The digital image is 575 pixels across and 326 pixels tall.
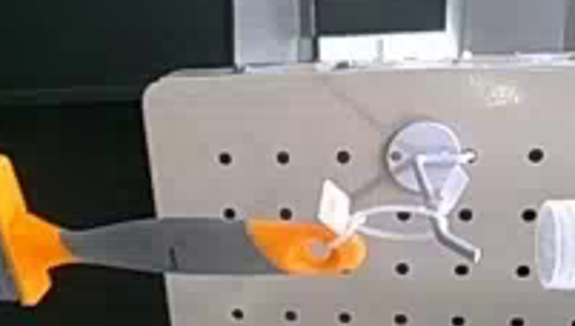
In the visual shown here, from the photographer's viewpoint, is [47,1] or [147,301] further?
[147,301]

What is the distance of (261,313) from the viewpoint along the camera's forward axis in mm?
328

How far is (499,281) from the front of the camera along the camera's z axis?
30.6cm

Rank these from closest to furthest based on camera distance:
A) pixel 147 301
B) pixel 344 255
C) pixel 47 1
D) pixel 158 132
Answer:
pixel 344 255, pixel 158 132, pixel 47 1, pixel 147 301

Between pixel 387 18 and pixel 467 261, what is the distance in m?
0.127

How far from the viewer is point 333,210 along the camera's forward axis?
22.4 centimetres

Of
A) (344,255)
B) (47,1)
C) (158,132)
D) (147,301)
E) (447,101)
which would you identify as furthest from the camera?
(147,301)

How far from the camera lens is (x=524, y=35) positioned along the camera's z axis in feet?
1.040

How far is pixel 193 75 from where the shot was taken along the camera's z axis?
30.4cm

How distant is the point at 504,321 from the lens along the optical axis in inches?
12.24

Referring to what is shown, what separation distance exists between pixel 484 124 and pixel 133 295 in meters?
0.213

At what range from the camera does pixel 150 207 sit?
1.102ft

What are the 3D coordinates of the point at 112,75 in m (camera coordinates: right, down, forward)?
(-0.093, -0.046, 0.334)

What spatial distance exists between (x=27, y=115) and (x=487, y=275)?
0.253 metres

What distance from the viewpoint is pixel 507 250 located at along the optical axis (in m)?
0.301

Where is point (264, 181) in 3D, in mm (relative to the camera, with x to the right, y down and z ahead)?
(-12, 10, 308)

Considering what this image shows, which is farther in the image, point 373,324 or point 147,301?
point 147,301

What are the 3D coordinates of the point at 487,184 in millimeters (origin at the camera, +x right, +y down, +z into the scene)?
(92, 11, 294)

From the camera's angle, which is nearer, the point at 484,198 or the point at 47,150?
the point at 484,198

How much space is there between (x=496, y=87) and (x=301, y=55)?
10.0 centimetres

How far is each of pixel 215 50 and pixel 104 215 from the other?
0.110m

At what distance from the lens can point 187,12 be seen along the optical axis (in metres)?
0.324

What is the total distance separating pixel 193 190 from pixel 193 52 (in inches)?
2.82
